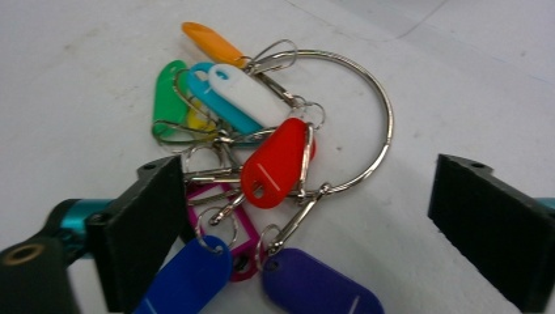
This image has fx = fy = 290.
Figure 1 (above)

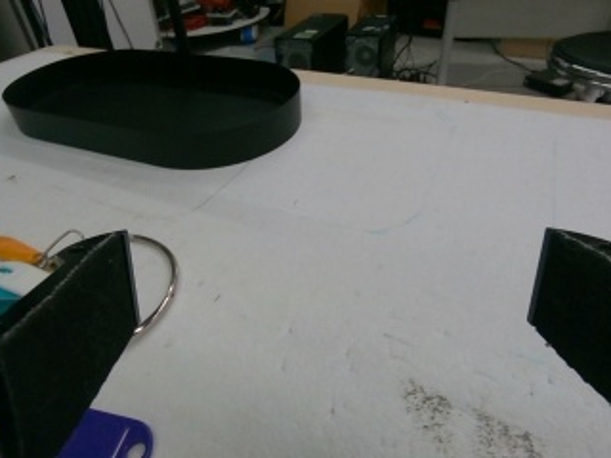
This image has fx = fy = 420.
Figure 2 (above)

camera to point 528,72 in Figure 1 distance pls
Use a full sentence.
Looking through the camera, point 528,72 in Figure 1 is about 0.151m away.

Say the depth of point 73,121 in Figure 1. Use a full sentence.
Point 73,121 in Figure 1 sits 0.153m from the camera.

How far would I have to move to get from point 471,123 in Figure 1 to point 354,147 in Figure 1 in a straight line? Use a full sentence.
The estimated distance from point 354,147 in Figure 1 to point 471,123 in Figure 1 is 0.060m.

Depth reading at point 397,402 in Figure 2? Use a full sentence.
The range from the camera to point 397,402 in Figure 2 is 0.166m.

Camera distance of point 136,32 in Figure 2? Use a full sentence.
Looking through the camera, point 136,32 in Figure 2 is about 2.096m away.

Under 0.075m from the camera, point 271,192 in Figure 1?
No.

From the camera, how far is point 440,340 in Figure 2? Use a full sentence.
In camera coordinates, point 440,340 in Figure 2 has a depth of 0.187m.

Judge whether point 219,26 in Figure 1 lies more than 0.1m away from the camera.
Yes.

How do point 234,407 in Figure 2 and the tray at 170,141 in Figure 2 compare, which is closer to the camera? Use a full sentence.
Out of point 234,407 in Figure 2 and the tray at 170,141 in Figure 2, closest to the camera is point 234,407 in Figure 2.

